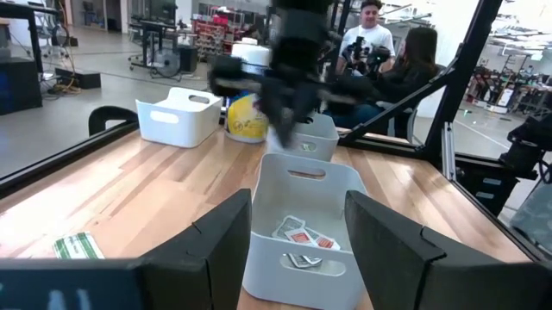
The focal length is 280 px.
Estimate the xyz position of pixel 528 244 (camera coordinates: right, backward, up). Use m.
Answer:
(0.395, -0.436, -0.137)

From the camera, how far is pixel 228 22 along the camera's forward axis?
4053mm

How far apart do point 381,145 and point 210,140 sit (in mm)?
446

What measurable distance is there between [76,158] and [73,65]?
169.26 inches

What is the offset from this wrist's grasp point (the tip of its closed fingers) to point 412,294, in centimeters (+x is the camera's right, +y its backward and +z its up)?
(2.2, 4.4, -1.3)

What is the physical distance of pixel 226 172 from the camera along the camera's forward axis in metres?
0.509

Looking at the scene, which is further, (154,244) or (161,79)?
(161,79)

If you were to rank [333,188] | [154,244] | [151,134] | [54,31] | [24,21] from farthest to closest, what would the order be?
[54,31] → [24,21] → [151,134] → [333,188] → [154,244]

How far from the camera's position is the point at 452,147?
2.247 ft

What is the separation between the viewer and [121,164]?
473 mm

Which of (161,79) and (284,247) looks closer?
(284,247)

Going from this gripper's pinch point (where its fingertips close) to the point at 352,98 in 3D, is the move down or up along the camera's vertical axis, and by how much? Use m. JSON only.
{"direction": "up", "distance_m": 0.092}

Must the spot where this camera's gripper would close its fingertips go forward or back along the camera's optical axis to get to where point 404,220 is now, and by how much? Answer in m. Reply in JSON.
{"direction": "back", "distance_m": 0.030}

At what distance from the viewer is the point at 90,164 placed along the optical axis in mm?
459

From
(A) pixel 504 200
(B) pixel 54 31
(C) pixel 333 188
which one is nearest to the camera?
(C) pixel 333 188

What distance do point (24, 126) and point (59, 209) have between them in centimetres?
305.3

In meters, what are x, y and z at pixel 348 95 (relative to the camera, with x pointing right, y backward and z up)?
(0.087, -0.342, 0.076)

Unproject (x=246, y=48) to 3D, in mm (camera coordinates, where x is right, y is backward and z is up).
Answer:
(-70, -614, 240)

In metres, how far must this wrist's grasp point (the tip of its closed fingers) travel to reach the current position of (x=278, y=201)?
0.331

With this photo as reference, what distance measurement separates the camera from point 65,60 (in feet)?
12.277

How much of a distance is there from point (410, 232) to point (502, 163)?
0.921 meters

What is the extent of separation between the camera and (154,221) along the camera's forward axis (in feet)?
1.176

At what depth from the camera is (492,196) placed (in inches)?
30.61

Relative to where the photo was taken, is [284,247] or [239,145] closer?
[284,247]

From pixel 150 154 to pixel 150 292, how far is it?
538 millimetres

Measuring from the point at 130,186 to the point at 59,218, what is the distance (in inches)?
3.92

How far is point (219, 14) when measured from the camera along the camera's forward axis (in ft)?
13.450
